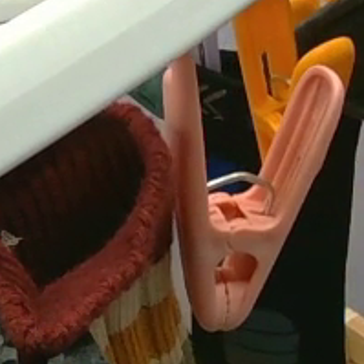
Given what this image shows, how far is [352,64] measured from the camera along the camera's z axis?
212 mm

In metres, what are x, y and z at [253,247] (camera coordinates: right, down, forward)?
(0.014, 0.014, 0.171)

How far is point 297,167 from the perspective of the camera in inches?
6.81

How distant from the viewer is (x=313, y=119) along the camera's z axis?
174 millimetres

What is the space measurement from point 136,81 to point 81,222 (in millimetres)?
39

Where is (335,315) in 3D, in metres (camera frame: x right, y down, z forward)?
(0.076, 0.068, 0.416)

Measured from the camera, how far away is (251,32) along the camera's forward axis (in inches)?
8.12

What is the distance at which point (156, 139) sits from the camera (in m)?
0.14

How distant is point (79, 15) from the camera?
113 mm

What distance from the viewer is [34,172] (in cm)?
14.2

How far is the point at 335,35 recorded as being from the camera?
0.22m

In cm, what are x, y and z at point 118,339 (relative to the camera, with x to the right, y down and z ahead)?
(-1.2, 2.8, 14.1)

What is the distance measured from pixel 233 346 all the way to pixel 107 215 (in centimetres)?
29.8

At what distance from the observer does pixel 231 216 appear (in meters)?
0.17
